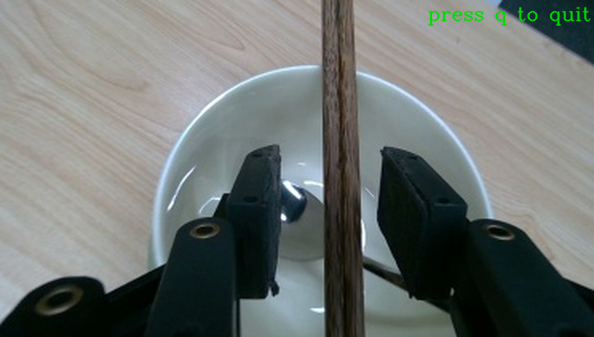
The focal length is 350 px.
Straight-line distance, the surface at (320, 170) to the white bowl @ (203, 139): 0.070 metres.
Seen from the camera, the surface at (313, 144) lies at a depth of 0.176 metres.
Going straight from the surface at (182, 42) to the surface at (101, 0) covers 0.061 metres.
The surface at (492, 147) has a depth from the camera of 0.226 metres.
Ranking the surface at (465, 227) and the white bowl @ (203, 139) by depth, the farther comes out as the white bowl @ (203, 139).
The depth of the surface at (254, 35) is 0.233 metres.
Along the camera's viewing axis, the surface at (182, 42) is 0.223 metres out.
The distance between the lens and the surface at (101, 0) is 0.226 metres.
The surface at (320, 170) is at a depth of 0.182 metres.
